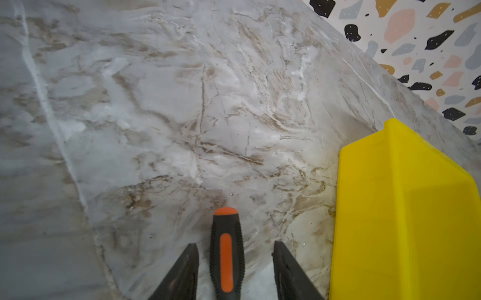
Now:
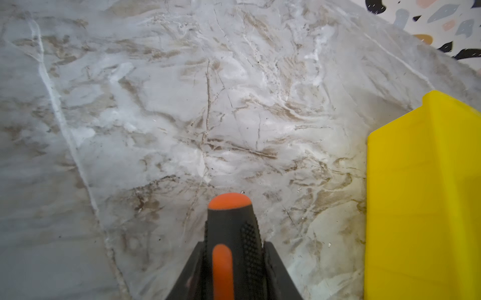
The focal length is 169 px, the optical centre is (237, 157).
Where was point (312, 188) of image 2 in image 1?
[292, 193]
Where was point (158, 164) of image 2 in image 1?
[152, 164]
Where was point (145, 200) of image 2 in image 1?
[137, 198]
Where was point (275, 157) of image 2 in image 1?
[261, 163]
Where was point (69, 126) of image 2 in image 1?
[56, 117]
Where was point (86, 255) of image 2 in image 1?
[73, 252]
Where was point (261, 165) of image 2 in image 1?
[249, 170]
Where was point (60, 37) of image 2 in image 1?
[48, 21]
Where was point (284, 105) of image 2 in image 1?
[272, 116]
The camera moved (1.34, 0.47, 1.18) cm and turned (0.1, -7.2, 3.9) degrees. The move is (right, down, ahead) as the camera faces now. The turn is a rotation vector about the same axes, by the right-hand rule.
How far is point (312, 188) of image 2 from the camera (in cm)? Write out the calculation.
In image 1: (292, 193)
Lens distortion: small
Without the rotation = (292, 193) rotated by (-0.1, 7.2, -3.9) degrees = (319, 190)
Shift in x = 319 − 312 = 7 px, too small to triangulate
Depth by eye ≈ 18.8 cm
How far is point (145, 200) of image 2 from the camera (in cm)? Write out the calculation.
In image 1: (137, 198)
Lens distortion: small
Without the rotation = (137, 198) rotated by (-0.1, 7.2, -3.9) degrees = (167, 201)
Shift in x = 167 − 145 = 22 px
Pixels from centre = 167 − 237 = -70 px
Depth = (focal length × move right − pixels from centre × move ahead) / shift = (169 × 1.34 − (-70) × 1.18) / 22 = (226.46 − (-82.6)) / 22 = 309.06 / 22 = 14.0 cm
